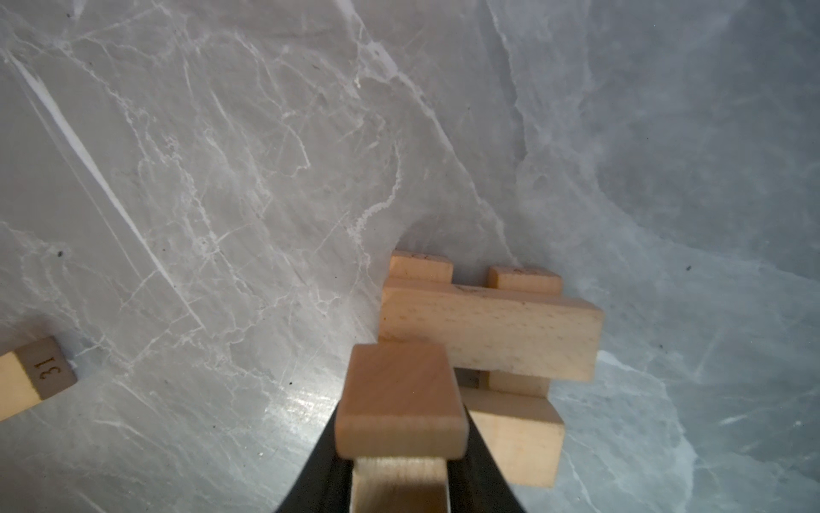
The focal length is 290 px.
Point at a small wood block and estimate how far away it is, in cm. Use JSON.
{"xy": [399, 415], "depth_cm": 6.5}
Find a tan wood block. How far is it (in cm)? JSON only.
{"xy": [528, 334], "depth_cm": 9.9}
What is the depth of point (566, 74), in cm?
11.4
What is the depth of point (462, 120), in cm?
11.8
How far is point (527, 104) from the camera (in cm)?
11.6
